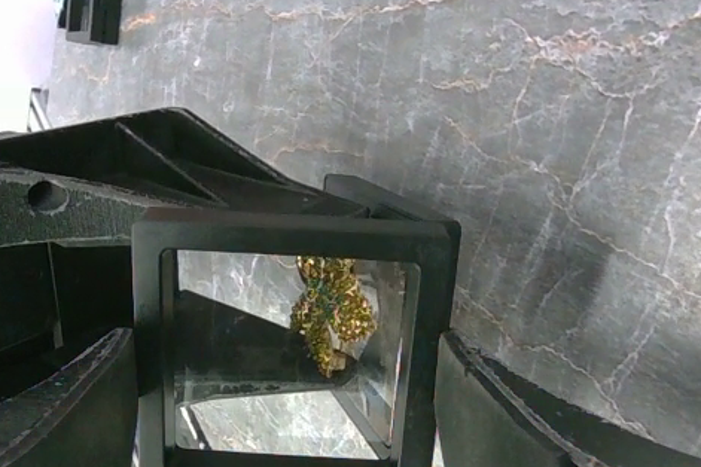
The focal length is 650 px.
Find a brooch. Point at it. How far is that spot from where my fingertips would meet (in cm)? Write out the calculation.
Where the fingertips would meet: pixel (289, 341), depth ≈ 15.0 cm
Brooch: pixel (334, 308), depth ≈ 15.5 cm
Ahead = object depth − fingertip depth = 15.5 − 15.0 = 0.5 cm
Right of the fingertips ≈ 1.1 cm
Down from the fingertips ≈ -0.7 cm
Straight-line distance = √(ahead² + right² + down²) = √(0.5² + 1.1² + (-0.7)²) = 1.4 cm
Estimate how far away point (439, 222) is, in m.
0.14
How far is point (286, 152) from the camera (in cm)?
26.2
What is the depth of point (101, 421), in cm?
10.9
